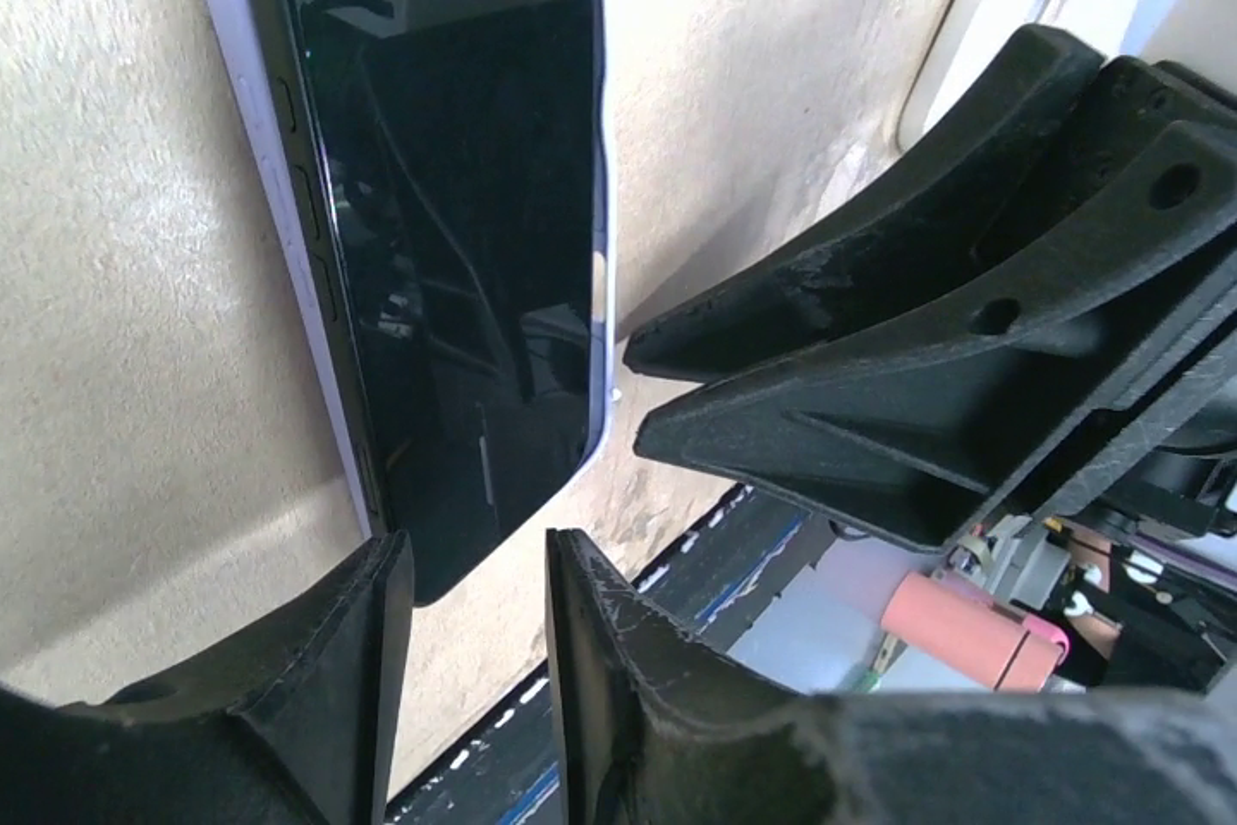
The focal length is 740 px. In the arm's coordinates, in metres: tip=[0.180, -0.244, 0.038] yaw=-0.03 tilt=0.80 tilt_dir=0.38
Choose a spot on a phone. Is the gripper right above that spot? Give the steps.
Phone: at (425, 116)
Going straight down, the gripper lands at: (423, 502)
Gap right in the image ≈ 0.001 m
Gap up in the image ≈ 0.079 m
Image right, in the arm's axes = (cos(yaw), sin(yaw)) = (cos(-0.03), sin(-0.03)) = (1.000, -0.030)
Image up, in the arm's axes = (-sin(yaw), cos(yaw)) = (0.030, 1.000)
Move = gap right · image right + gap up · image up = 0.001 · (1.000, -0.030) + 0.079 · (0.030, 1.000) = (0.003, 0.079) m
New position = tip + move = (0.180, -0.244) + (0.003, 0.079) = (0.183, -0.165) m
Distance to move = √(0.003² + 0.079²) = 0.079 m
Lined up (within 0.02 m)? 0.079 ≥ 0.02, so no
